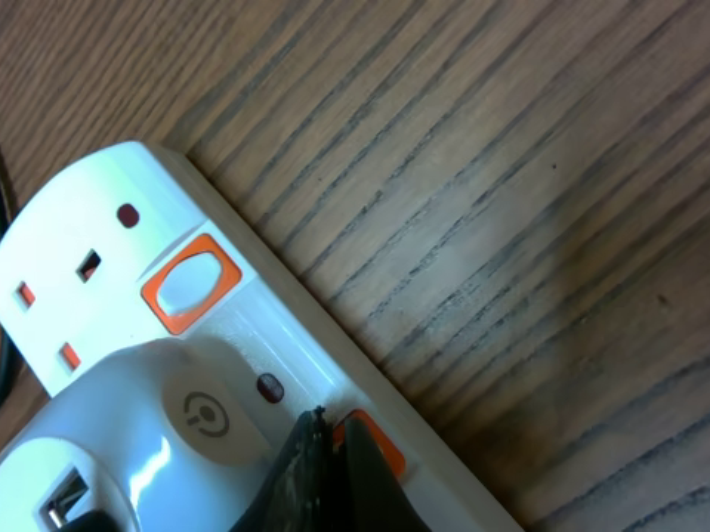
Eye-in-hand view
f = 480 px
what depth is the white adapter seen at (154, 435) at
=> Approx. 3.0 inches
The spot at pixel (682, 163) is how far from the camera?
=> Approx. 3.9 inches
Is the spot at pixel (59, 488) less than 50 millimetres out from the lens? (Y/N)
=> N
